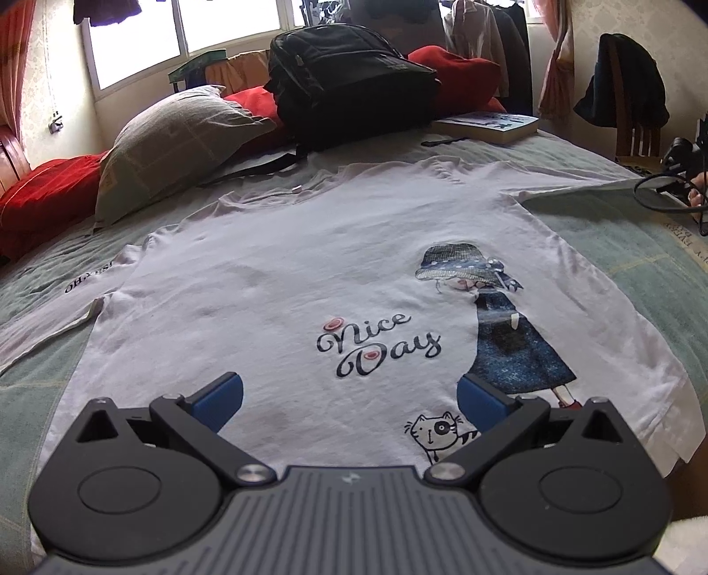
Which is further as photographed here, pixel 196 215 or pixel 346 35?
pixel 346 35

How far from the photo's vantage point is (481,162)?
0.466 m

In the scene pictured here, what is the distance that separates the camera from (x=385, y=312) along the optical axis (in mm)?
228

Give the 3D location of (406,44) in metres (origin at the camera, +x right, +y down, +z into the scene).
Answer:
(0.320, -1.459, 1.464)

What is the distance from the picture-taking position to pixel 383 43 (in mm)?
615

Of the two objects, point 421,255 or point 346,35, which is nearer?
point 421,255

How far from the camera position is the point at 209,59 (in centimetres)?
133.3

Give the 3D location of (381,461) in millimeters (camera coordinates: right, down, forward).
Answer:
(15, 80, 147)

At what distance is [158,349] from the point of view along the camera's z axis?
22.6cm

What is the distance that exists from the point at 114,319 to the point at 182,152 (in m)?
0.466

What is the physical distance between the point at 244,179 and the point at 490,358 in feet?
1.735

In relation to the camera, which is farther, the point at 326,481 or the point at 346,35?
the point at 346,35

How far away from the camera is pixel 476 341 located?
196 mm

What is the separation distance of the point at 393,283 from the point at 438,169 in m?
0.254

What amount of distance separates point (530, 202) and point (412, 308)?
225mm

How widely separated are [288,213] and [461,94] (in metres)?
0.740

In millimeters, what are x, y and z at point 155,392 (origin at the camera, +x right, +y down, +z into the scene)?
(-134, 65, 190)

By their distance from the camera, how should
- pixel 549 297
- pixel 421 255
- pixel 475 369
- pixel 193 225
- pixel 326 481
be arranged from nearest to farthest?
pixel 326 481 → pixel 475 369 → pixel 549 297 → pixel 421 255 → pixel 193 225

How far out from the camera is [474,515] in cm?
4.7

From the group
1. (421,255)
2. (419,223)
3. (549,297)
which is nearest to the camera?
(549,297)

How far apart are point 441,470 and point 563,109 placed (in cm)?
228.3

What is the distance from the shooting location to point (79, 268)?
0.404m

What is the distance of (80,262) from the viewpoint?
0.424 m
